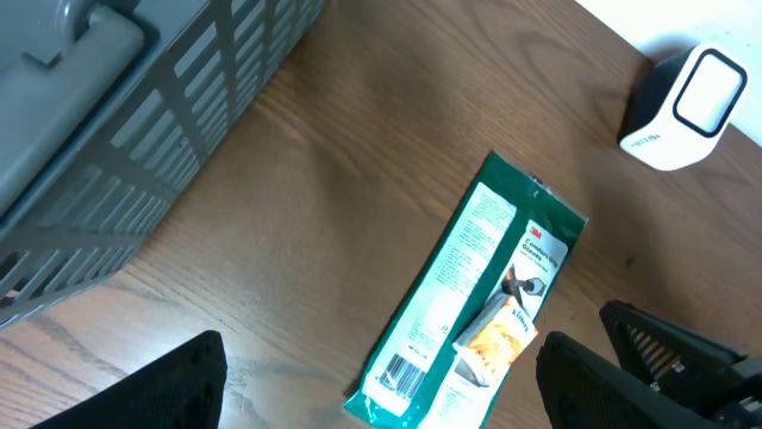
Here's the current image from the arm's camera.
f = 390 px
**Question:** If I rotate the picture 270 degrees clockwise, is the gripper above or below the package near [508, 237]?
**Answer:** below

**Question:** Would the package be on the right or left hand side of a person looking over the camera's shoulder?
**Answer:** right

